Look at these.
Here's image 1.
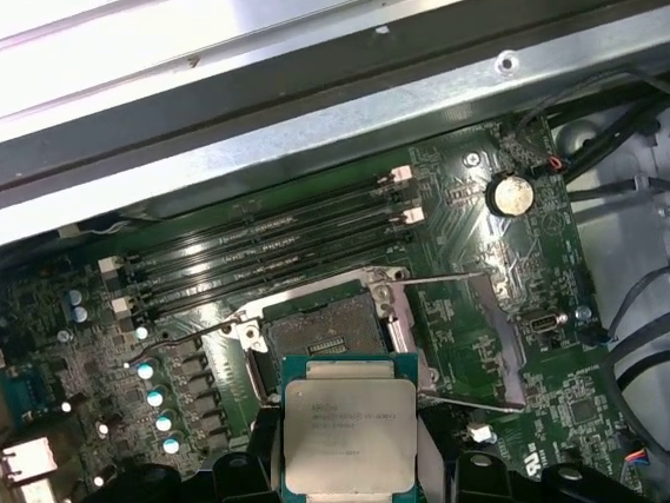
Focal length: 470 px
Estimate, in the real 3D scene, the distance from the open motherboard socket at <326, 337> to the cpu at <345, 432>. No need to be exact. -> 9 cm
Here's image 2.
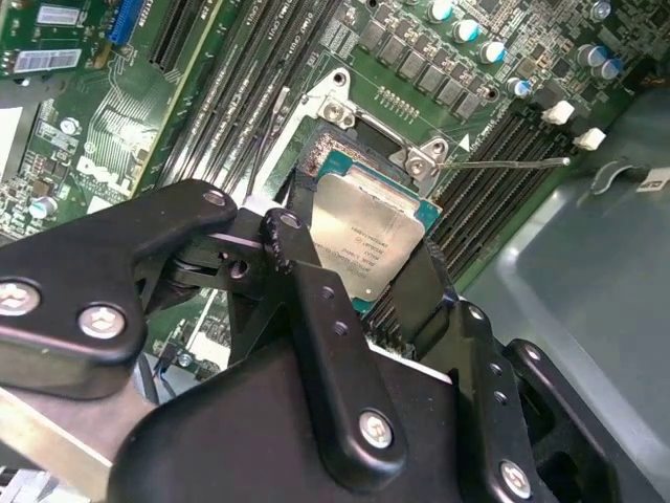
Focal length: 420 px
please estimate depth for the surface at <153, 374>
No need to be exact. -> 24 cm
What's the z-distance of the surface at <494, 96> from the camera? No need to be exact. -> 19 cm
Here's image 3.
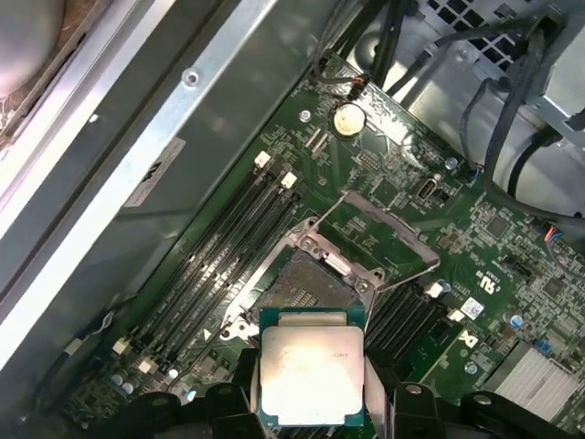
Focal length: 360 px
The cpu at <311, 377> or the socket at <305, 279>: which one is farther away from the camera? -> the socket
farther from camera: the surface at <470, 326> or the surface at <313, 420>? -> the surface at <470, 326>
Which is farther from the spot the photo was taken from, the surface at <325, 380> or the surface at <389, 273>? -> the surface at <389, 273>
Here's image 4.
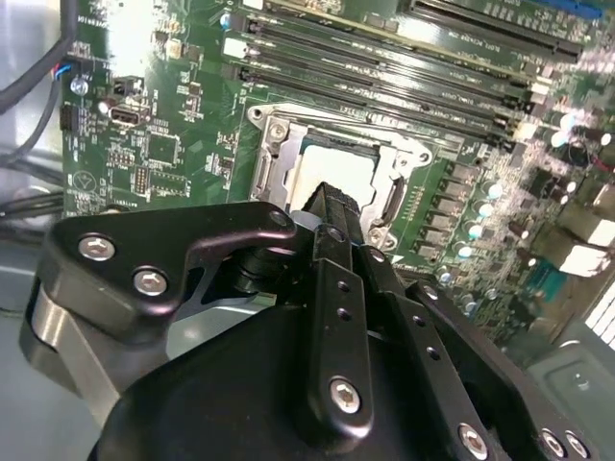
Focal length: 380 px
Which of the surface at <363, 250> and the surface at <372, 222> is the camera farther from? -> the surface at <372, 222>
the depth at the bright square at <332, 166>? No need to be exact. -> 20 cm
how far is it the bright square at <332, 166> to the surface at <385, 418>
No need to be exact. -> 15 cm
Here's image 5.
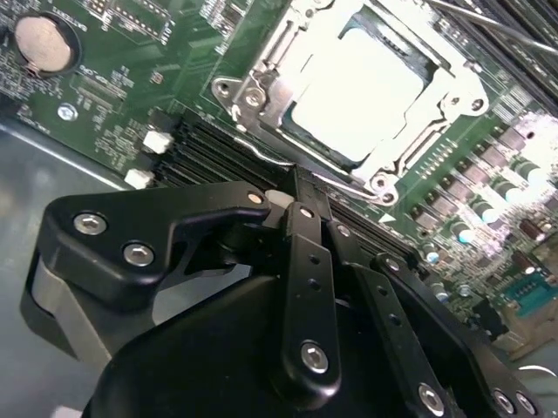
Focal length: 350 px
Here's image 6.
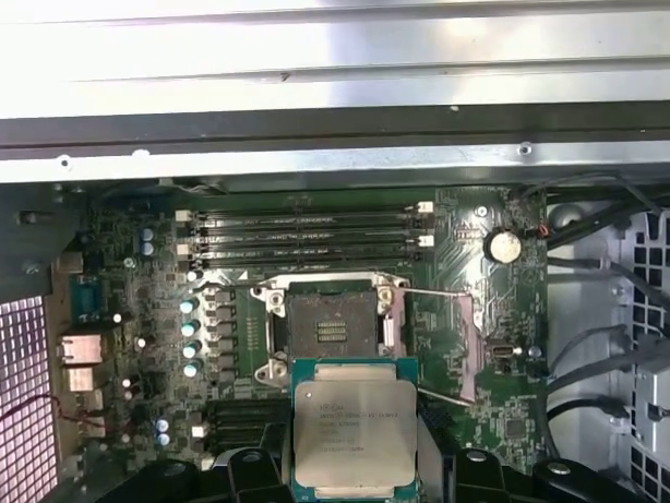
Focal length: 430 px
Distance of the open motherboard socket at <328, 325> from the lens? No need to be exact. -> 28 cm
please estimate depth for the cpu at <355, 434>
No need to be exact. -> 15 cm
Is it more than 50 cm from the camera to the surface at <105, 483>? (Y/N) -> N
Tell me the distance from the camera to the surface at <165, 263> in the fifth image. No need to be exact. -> 7 cm
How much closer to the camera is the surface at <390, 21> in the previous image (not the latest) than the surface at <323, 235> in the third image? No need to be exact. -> 11 cm
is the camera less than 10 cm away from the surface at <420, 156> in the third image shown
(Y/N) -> N
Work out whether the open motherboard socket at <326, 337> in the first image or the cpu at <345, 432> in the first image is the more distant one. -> the open motherboard socket
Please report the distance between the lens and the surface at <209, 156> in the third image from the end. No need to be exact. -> 21 cm
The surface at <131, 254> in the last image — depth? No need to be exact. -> 28 cm
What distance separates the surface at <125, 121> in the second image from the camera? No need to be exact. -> 19 cm
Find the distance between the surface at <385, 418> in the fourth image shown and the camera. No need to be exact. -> 7 cm
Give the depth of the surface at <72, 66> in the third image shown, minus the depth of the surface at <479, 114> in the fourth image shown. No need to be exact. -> 5 cm
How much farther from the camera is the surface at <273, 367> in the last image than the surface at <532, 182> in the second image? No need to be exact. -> 8 cm
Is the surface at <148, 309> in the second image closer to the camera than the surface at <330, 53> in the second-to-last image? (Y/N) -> Y
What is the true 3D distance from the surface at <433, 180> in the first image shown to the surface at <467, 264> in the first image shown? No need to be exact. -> 5 cm
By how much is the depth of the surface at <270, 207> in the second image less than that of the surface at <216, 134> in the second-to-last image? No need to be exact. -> 2 cm
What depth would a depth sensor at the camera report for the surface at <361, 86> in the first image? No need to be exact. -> 9 cm
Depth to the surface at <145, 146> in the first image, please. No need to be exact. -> 9 cm
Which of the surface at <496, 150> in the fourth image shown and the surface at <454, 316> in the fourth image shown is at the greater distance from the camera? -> the surface at <496, 150> in the fourth image shown
